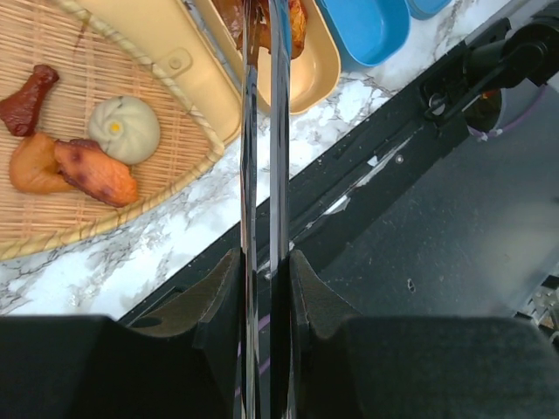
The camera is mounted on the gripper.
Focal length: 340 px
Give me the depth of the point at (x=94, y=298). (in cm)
34.3 cm
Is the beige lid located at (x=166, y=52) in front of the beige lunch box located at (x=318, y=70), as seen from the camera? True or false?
true
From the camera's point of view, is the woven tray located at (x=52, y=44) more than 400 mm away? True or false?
false
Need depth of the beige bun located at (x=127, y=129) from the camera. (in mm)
286 mm
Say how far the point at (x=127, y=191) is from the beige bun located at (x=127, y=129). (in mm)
52 mm
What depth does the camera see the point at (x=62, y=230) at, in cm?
29.7 cm
